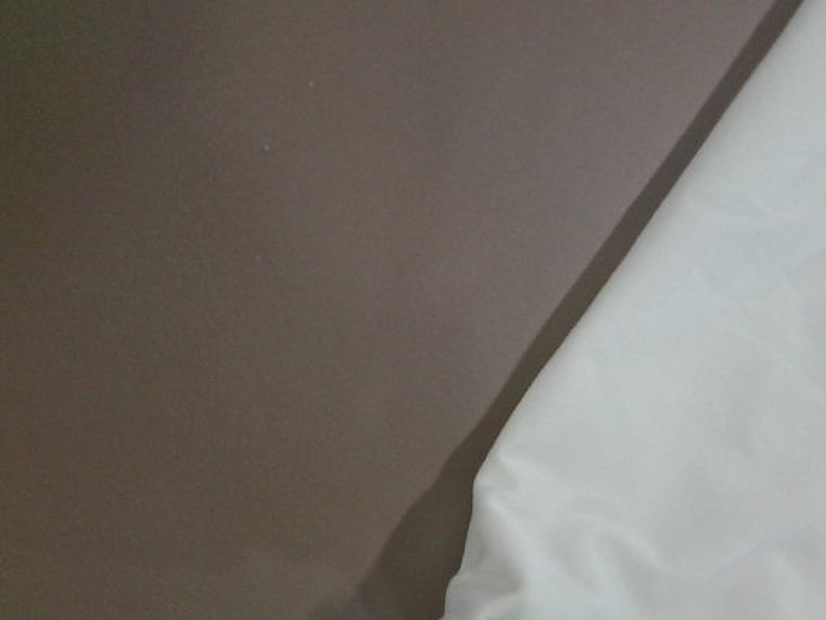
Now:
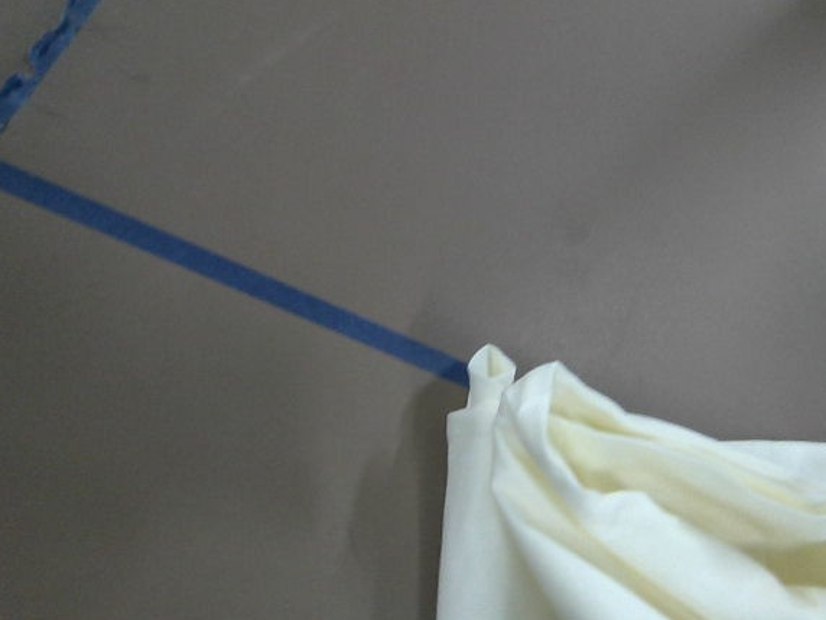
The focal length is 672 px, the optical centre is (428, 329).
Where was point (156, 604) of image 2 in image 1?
out of view
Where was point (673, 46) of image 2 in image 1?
out of view
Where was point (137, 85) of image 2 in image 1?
out of view
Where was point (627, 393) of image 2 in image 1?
out of view
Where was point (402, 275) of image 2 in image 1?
out of view
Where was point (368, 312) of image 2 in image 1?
out of view
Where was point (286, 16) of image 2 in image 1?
out of view
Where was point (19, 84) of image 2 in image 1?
out of view
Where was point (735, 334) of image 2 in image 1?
out of view
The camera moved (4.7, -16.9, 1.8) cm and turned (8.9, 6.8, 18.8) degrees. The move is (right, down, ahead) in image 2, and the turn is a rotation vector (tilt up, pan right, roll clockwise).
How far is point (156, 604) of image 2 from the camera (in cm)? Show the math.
Match in image 1: out of view, so can't triangulate
Estimated depth ≈ 20.4 cm
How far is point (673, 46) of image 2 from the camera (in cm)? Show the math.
Match in image 1: out of view, so can't triangulate
Estimated depth ≈ 36.9 cm
